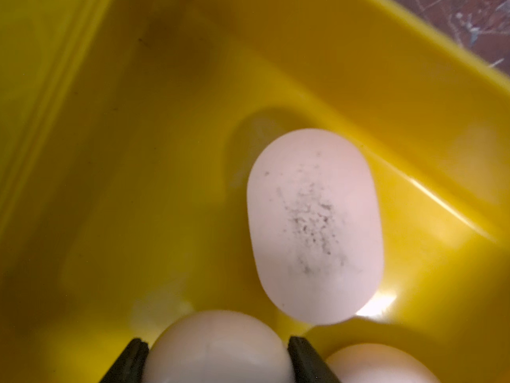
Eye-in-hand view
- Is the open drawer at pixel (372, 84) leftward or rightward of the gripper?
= right
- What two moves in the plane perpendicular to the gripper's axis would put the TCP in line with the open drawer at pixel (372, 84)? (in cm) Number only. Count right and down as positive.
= [4.2, -8.1]
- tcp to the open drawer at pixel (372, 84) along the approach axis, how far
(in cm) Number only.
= 1.6
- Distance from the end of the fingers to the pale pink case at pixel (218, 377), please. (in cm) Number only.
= 2.2
